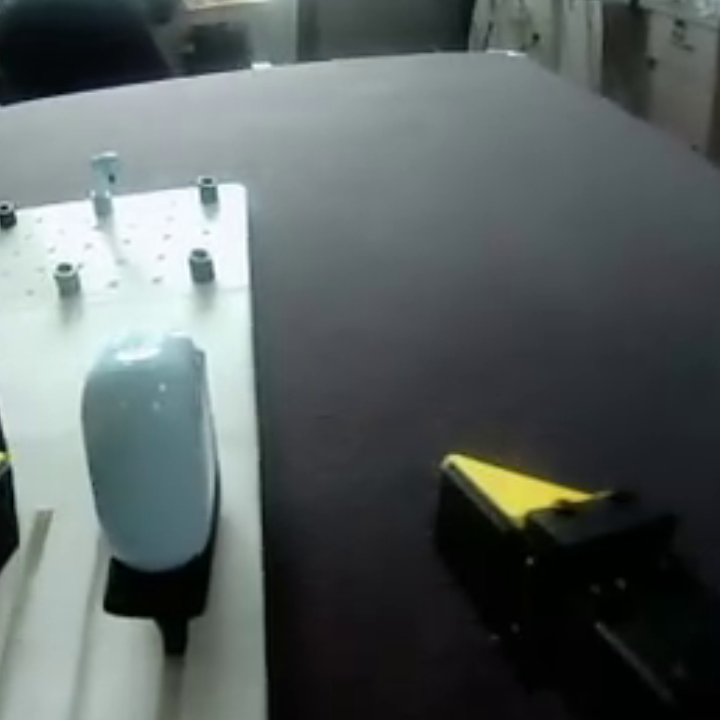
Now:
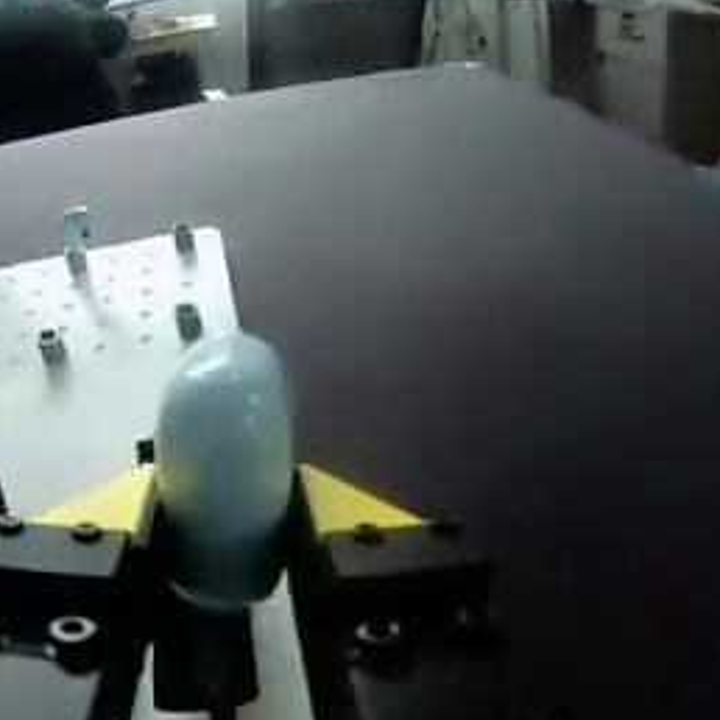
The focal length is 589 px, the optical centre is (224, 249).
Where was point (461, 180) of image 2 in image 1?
[488, 158]
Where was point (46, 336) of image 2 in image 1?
[62, 269]
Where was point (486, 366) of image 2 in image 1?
[486, 333]
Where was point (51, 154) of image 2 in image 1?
[91, 109]
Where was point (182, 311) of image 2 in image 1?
[196, 256]
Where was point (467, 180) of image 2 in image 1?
[493, 159]
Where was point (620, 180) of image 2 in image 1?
[647, 173]
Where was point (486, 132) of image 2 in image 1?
[520, 117]
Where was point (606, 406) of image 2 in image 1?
[602, 383]
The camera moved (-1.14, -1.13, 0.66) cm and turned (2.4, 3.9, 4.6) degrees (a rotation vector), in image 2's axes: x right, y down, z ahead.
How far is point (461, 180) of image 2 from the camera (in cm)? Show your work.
Same point in image 1: (488, 158)
Lens distortion: too large to triangulate
Estimated depth ≈ 35.4 cm
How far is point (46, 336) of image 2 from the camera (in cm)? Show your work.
Same point in image 1: (62, 269)
Lens distortion: too large to triangulate
Estimated depth ≈ 24.2 cm
